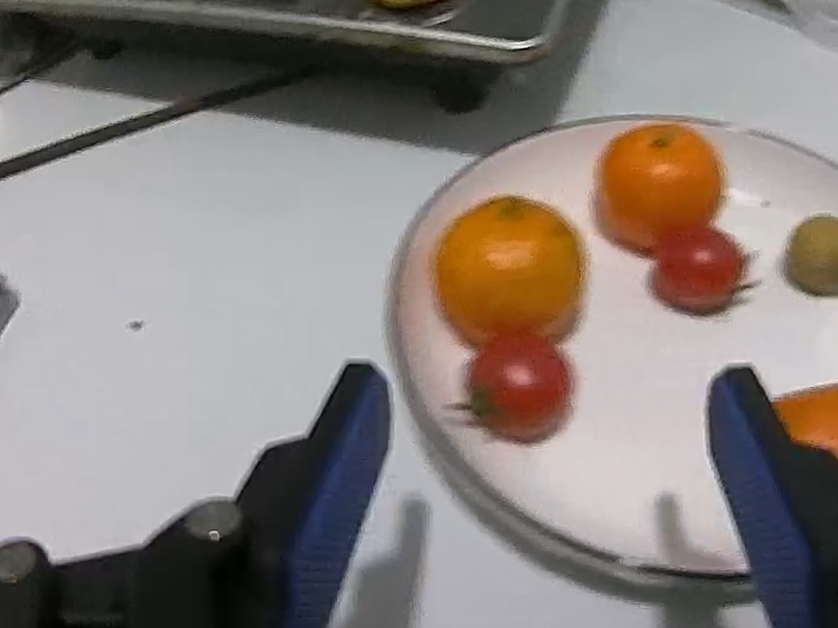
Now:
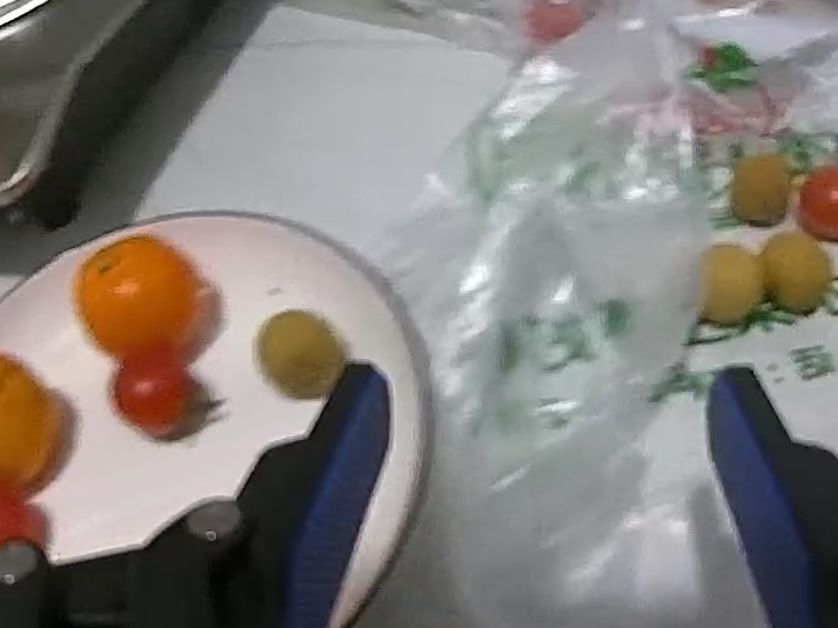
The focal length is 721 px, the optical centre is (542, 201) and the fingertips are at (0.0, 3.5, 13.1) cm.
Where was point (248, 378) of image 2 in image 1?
[772, 271]
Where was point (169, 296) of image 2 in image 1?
[717, 184]
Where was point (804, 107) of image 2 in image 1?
out of view
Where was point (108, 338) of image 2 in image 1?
[642, 210]
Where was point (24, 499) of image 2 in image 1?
[556, 353]
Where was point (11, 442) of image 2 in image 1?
[548, 292]
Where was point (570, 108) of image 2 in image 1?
out of view
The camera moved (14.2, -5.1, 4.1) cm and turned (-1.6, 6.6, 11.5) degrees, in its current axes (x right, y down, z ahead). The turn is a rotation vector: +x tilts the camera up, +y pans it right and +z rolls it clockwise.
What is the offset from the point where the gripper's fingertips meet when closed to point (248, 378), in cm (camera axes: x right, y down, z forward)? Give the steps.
Match in image 1: (772, 271)
Lens distortion: large, but it mostly cancels out here
Corrected for the turn = (772, 271) rotated by (1.6, -6.6, -11.5) degrees = (691, 211)
Disparity in x = 691 - 248 = 443 px
Pixels from centre = 691 - 542 = 149 px
Depth = (focal length × move right - pixels from centre × move ahead) / disparity = (721 × 14.2 - 149 × 4.1) / 443 = (10238.2 - 610.9) / 443 = 9627.3 / 443 = 21.7 cm
Right of the camera ≈ -9.6 cm
Down from the camera ≈ 5.7 cm
From the fingertips = (right, down, depth) - fingertips = (-9.6, 5.7, 21.7) - (0.0, 3.5, 13.1) = (-9.6, 2.2, 8.6) cm
Would closing now pinch that exact spot? no
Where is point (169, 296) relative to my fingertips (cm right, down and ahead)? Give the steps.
Match in image 1: (717, 184)
Lens distortion: too large to triangulate
Depth by eye ≈ 20.0 cm
Right of the camera ≈ -11.5 cm
Down from the camera ≈ 2.9 cm
From the fingertips = (right, down, depth) - fingertips = (-11.5, 2.9, 20.0) - (0.0, 3.5, 13.1) = (-11.5, -0.6, 6.9) cm
Would closing now pinch that exact spot? no
